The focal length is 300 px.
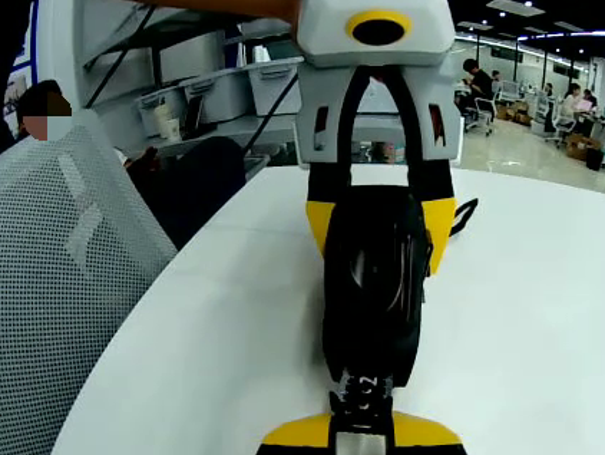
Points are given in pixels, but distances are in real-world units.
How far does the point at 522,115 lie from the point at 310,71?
5.899m

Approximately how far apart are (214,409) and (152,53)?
195.2 centimetres

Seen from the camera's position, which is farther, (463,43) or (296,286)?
(463,43)

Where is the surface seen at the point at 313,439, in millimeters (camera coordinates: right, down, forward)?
(0, 65, 77)

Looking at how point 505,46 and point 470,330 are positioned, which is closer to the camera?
point 470,330

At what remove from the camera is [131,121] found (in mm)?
1411

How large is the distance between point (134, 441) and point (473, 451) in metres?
0.188

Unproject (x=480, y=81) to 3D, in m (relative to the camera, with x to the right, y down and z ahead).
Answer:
(2.464, -2.304, 3.566)

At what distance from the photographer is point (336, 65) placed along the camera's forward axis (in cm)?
15.5

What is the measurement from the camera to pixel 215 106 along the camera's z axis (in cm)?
124.8

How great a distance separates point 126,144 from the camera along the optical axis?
1429 mm

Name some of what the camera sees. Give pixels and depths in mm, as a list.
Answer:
- case (374, 276): 121 mm

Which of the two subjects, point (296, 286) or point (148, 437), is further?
point (296, 286)

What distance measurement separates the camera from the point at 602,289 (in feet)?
0.533

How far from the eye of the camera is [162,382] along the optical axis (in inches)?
6.41

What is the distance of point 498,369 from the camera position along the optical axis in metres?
0.134

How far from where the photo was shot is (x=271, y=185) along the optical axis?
0.415m

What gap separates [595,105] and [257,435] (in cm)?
585.7
